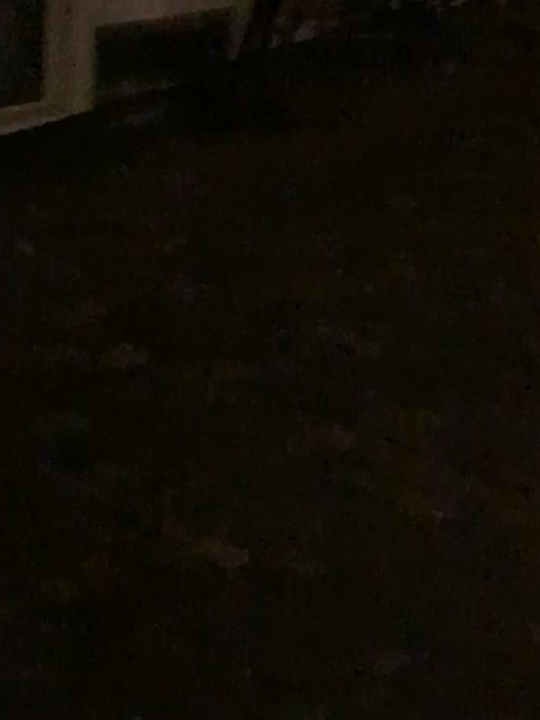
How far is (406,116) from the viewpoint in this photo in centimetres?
443

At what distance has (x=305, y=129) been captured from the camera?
4282 mm

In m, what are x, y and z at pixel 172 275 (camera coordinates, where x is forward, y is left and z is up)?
(3.31, 0.24, 0.21)

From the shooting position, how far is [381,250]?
3.47 m

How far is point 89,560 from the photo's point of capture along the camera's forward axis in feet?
7.62

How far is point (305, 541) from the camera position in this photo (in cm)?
237

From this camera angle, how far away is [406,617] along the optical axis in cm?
218

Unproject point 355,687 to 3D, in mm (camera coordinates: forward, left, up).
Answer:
(2040, -128, -480)

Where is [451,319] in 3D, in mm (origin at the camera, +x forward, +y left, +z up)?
(3113, -419, 94)

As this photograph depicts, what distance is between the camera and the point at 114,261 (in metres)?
3.36

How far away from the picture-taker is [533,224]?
362 cm

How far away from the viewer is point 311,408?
2762mm
